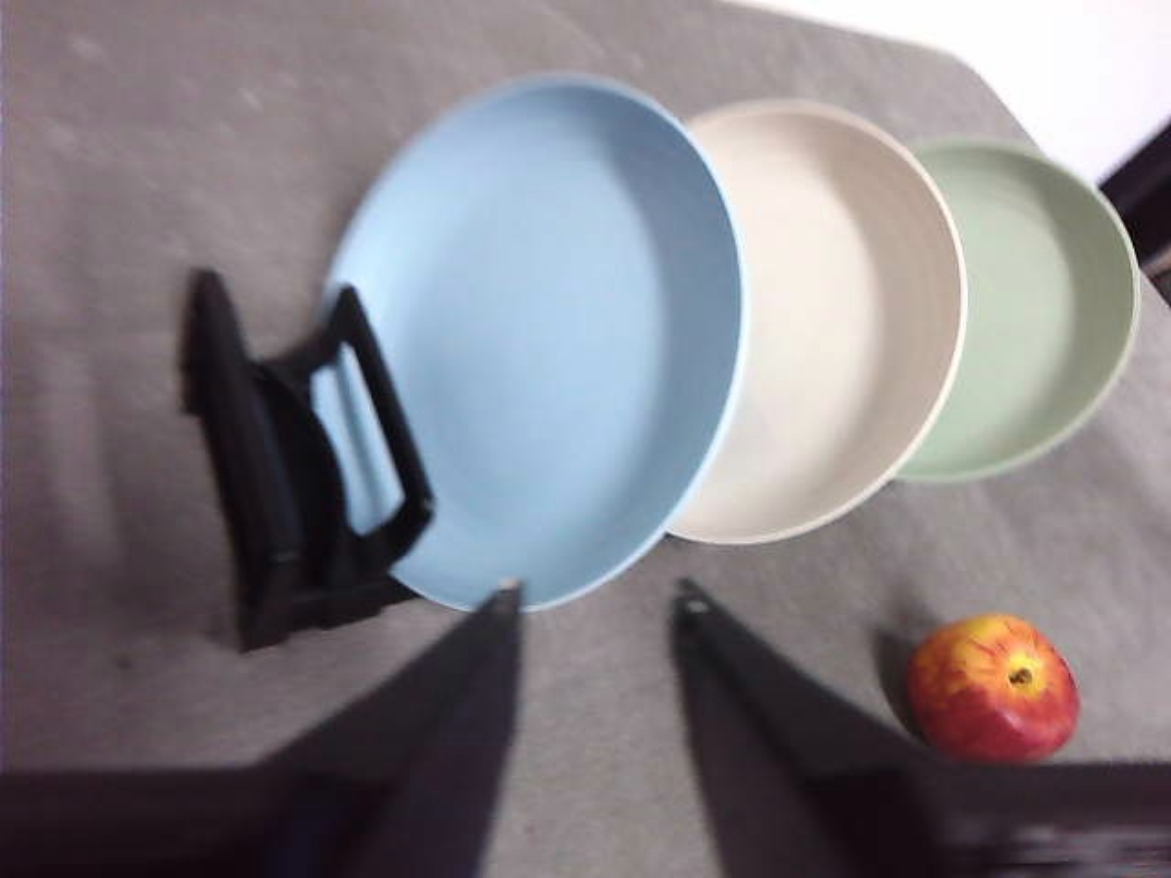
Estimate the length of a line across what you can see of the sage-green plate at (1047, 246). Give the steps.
Physical span: about 17.8 cm
Edges: (1016, 464), (1030, 150)
Span in pixels = sqrt((1030 - 1016)^2 + (464 - 150)^2) = 314 px
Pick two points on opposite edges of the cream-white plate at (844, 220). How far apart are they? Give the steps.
Physical span: about 18.4 cm
Edges: (812, 527), (833, 108)
Span in pixels = sqrt((833 - 812)^2 + (527 - 108)^2) = 420 px
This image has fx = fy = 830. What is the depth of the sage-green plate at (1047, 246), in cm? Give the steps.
Depth = focal length * physical span / span in pixels = 830 * 17.8 / 314 = 47.1 cm
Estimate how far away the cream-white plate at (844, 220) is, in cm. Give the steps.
Depth = focal length * physical span / span in pixels = 830 * 18.4 / 420 = 36.4 cm
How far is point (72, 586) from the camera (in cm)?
30.2
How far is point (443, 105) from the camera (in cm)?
54.7
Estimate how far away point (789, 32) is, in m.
0.863
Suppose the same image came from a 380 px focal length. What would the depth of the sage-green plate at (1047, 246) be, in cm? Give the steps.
Depth = focal length * physical span / span in pixels = 380 * 17.8 / 314 = 21.5 cm
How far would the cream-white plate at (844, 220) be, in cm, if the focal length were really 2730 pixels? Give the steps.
Depth = focal length * physical span / span in pixels = 2730 * 18.4 / 420 = 119.6 cm
